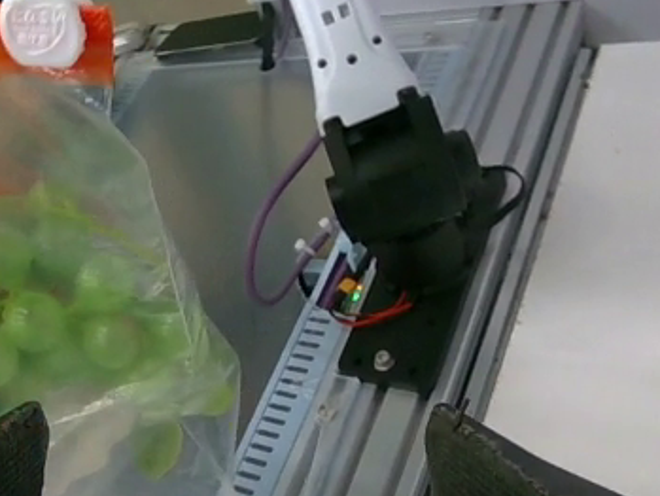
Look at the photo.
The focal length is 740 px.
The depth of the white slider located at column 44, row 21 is 135 mm.
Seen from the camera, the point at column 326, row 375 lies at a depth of 528 mm.
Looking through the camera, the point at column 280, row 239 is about 633 mm away.
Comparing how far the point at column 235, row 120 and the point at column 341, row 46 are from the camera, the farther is the point at column 235, row 120.
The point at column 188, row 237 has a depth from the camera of 671 mm.
